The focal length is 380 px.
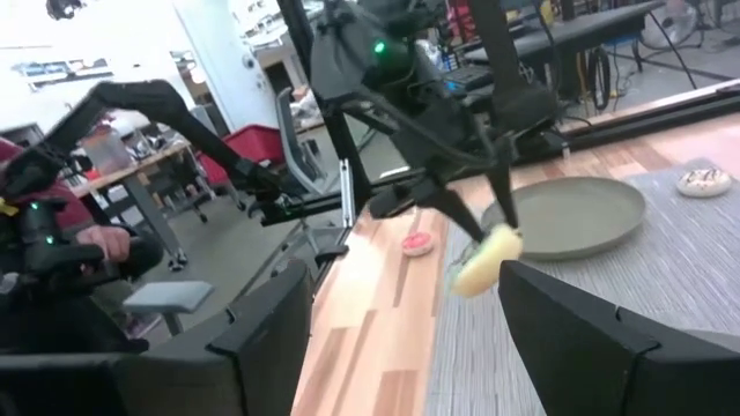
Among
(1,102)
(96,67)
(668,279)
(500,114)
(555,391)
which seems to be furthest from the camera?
(96,67)

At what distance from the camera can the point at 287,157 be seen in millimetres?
2232

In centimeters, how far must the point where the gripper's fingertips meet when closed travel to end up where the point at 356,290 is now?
43.4

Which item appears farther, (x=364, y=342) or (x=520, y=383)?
(x=364, y=342)

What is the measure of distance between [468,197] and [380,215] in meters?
0.372

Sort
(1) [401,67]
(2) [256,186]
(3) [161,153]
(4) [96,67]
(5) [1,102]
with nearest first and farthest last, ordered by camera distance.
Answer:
1. (1) [401,67]
2. (2) [256,186]
3. (3) [161,153]
4. (5) [1,102]
5. (4) [96,67]

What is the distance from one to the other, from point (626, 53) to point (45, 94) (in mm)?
5977

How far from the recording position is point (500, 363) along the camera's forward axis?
0.339m

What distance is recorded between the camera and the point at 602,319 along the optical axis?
69 millimetres

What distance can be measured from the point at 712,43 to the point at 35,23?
6.825 m

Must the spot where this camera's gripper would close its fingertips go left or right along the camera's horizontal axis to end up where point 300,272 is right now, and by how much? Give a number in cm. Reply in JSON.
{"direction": "left", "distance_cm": 2.9}

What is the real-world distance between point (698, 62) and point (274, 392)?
4.522 m

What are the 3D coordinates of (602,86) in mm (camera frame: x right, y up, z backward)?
(926, 498, -1485)

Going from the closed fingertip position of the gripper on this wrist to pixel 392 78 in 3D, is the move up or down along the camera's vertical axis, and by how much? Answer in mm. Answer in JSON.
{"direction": "up", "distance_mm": 123}

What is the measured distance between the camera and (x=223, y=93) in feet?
12.809

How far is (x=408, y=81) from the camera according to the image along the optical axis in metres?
0.319

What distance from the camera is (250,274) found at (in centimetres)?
270.2

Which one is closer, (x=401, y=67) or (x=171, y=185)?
(x=401, y=67)

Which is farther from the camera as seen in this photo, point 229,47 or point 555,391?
point 229,47

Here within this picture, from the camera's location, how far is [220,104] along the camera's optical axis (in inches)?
153.75

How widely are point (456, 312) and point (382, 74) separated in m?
0.272

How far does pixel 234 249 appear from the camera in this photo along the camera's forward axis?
10.791ft

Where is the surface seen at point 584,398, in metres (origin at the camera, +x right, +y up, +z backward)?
(0.041, -0.036, -0.071)

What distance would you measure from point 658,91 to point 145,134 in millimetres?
4394

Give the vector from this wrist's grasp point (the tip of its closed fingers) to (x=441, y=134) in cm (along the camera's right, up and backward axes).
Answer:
(4.4, 7.7, -18.2)

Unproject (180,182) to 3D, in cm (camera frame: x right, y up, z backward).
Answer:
(-187.2, 28.2, -367.5)

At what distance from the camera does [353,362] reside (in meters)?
0.407
